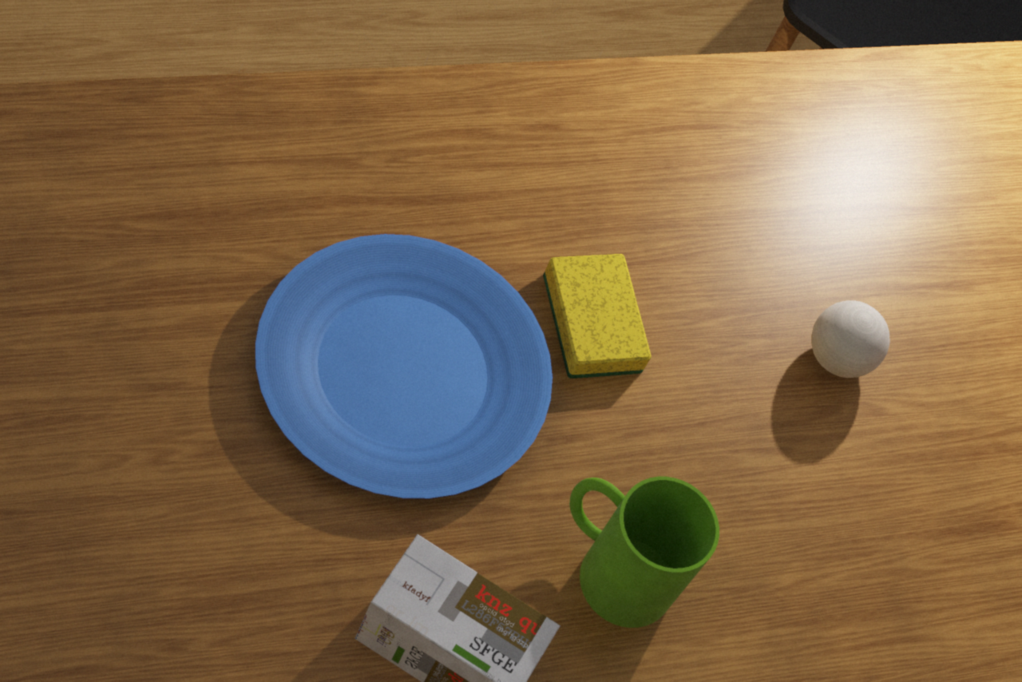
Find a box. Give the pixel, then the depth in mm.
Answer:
[453, 622], 1308 mm

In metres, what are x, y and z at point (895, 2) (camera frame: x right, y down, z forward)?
(0.517, -0.454, 2.443)

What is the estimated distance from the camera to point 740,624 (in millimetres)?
1445

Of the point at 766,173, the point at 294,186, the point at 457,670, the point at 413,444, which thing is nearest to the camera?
the point at 457,670

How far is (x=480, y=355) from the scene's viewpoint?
150.9 cm

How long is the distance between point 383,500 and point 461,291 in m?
0.203

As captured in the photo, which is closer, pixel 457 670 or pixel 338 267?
pixel 457 670

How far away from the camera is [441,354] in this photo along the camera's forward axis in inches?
59.08

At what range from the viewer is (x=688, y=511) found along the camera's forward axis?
4.553ft

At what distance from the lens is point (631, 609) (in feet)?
4.566

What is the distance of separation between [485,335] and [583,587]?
0.759ft

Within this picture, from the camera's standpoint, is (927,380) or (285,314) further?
(927,380)

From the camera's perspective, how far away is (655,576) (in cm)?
133.7

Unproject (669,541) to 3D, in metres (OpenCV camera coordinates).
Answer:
(0.125, 0.158, 1.433)

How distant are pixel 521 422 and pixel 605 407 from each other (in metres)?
0.083

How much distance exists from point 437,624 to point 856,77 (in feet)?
2.500

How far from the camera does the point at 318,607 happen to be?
137.1cm

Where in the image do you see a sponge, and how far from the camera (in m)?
[596,315], 1.527 m

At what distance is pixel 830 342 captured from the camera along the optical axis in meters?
1.544
